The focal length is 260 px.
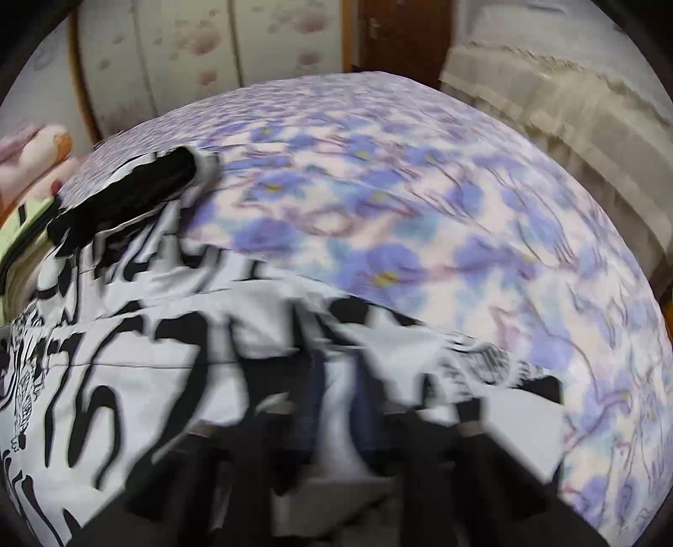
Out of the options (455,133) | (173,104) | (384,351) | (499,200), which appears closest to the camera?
(384,351)

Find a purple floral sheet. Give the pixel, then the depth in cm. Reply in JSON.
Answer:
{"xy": [421, 211], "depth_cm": 19.0}

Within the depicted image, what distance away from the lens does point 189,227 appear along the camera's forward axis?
0.191 m

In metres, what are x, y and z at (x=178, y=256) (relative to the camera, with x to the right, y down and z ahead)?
(-0.110, -0.022, 0.152)

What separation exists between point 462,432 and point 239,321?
0.384ft

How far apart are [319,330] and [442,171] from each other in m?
0.214

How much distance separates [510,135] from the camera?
30.8 centimetres

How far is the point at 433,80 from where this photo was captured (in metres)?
1.244

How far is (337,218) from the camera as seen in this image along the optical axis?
188 mm

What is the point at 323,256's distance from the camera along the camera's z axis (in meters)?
0.166

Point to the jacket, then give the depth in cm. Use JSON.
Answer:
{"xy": [147, 358], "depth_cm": 11.7}

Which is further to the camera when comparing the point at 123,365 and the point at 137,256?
the point at 137,256

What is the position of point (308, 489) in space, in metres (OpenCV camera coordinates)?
(-0.012, 0.085, 0.083)

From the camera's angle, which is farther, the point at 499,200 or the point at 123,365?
the point at 499,200

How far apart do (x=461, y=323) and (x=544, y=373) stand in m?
0.063

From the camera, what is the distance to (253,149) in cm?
28.7

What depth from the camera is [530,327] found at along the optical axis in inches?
4.87

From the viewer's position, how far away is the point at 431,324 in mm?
132

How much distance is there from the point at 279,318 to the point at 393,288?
6.8cm
